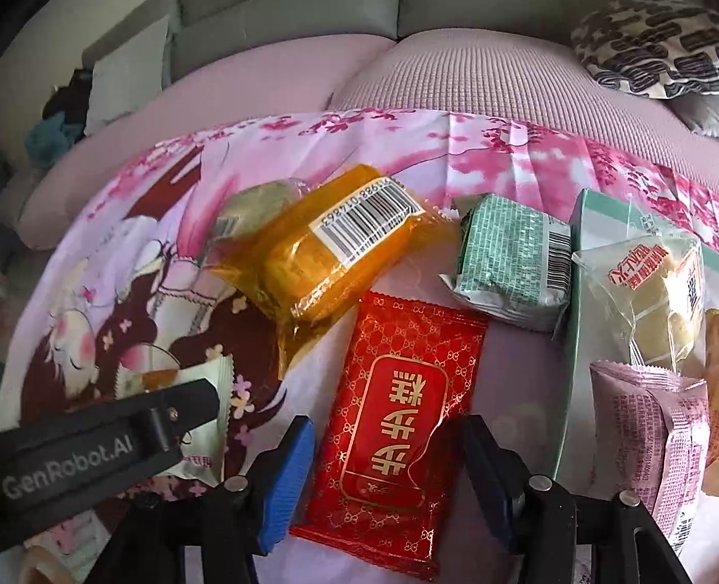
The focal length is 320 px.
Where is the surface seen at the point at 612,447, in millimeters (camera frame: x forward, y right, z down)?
(69, 81, 47)

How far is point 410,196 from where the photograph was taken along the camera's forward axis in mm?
143

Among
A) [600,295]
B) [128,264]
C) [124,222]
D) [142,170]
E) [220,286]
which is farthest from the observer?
[142,170]

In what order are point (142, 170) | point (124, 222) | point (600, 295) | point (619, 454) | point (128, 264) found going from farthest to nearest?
point (142, 170), point (124, 222), point (128, 264), point (600, 295), point (619, 454)

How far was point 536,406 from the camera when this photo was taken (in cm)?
11.3

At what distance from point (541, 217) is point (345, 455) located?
14.0cm

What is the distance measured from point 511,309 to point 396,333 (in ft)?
0.166

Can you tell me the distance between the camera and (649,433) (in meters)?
0.059

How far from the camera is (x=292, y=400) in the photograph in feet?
0.442

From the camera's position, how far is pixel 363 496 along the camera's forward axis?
0.333ft

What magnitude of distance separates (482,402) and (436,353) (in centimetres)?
2.9

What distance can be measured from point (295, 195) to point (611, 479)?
20.4 cm

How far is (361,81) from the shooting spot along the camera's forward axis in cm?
36.6

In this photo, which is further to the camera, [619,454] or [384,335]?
[384,335]

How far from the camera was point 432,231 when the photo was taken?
14.9cm

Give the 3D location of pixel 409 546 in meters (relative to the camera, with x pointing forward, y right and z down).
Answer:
(0.088, 0.017, 0.092)

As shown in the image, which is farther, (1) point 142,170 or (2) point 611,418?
(1) point 142,170

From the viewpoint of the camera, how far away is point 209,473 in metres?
0.111

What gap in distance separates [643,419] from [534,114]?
311mm

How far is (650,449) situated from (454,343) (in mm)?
89

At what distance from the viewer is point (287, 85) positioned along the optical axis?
0.417 metres

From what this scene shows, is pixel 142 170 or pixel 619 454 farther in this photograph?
pixel 142 170

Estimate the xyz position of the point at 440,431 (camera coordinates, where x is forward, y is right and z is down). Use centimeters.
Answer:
(11.0, 3.0, 5.2)
